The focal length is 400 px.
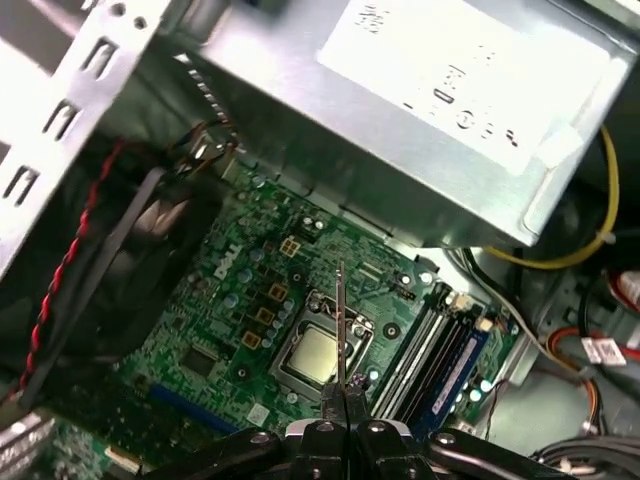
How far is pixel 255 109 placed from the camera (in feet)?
0.515

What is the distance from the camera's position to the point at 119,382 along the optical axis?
24.9 centimetres

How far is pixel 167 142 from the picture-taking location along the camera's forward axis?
192 millimetres

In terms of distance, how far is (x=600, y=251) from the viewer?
269 mm

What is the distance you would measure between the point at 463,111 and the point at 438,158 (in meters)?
0.018

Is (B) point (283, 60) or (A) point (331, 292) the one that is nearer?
(B) point (283, 60)

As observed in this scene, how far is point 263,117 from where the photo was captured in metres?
0.163

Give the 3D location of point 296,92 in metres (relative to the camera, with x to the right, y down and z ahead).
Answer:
(-0.007, -0.051, 0.132)

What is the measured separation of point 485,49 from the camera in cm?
13.3

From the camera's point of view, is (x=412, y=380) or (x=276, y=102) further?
(x=412, y=380)

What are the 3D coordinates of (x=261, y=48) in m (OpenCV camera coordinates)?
(-0.019, -0.066, 0.131)

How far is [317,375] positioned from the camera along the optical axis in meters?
0.265

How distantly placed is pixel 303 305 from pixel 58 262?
0.533 feet

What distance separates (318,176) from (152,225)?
0.312 feet

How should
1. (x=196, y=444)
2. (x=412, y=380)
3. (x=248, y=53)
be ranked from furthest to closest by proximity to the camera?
1. (x=412, y=380)
2. (x=196, y=444)
3. (x=248, y=53)

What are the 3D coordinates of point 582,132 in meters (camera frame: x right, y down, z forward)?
(0.090, -0.039, 0.134)

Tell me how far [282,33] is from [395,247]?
180 mm

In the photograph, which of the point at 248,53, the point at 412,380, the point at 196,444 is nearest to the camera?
the point at 248,53

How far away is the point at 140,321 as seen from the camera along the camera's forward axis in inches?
8.08

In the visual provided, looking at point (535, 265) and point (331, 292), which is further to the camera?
point (331, 292)

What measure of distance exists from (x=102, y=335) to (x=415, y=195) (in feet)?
0.486

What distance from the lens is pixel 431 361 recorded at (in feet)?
0.879

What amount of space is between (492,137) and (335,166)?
0.224 ft
